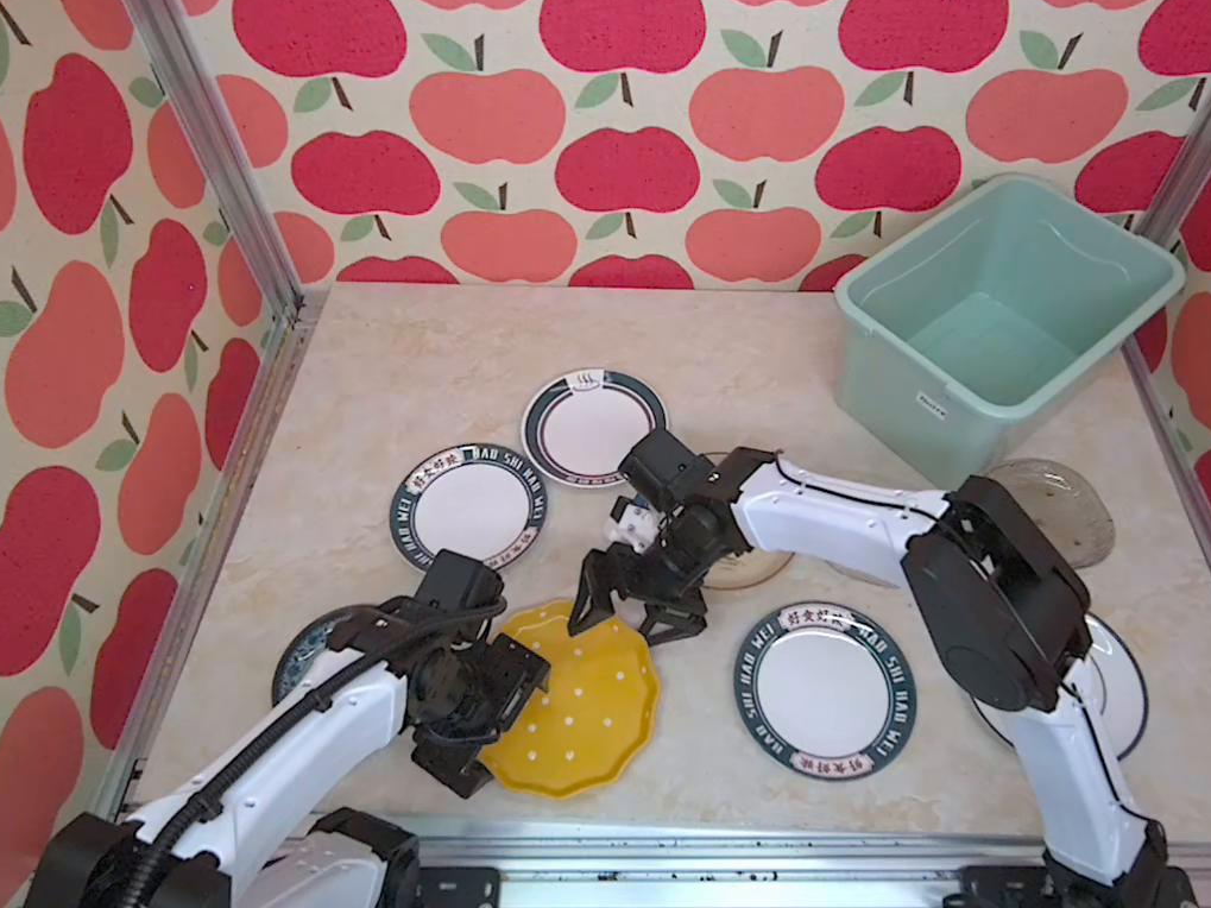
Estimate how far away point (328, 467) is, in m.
1.063
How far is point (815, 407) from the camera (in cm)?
112.4
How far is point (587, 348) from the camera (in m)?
1.184
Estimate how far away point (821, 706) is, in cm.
86.4
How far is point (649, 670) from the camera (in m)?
0.875
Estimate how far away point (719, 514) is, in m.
0.720
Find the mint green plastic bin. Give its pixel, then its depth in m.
(945, 344), 1.192 m
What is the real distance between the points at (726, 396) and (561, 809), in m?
0.528
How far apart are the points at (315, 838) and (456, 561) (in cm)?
22.1
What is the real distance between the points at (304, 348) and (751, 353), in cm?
61.2
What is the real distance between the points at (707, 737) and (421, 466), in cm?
45.2
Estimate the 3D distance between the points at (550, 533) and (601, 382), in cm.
21.8
